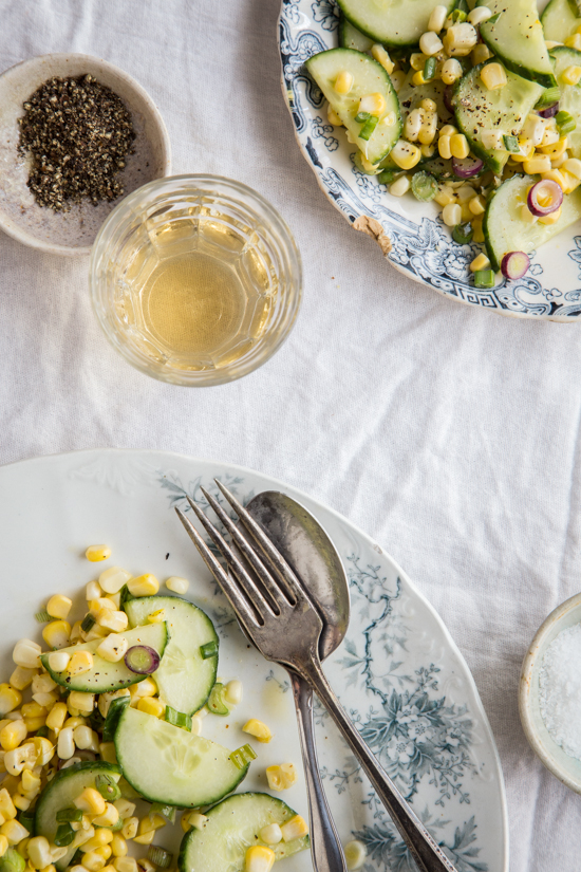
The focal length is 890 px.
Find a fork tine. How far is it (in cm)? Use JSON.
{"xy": [268, 551], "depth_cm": 30.6}
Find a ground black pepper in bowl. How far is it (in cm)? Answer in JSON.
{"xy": [75, 142], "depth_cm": 31.3}
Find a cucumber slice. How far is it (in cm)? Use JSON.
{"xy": [173, 762], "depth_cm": 29.5}
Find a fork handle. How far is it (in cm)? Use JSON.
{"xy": [377, 776], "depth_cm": 29.4}
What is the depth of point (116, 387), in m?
0.328
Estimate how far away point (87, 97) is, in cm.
31.2
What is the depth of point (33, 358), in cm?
32.5
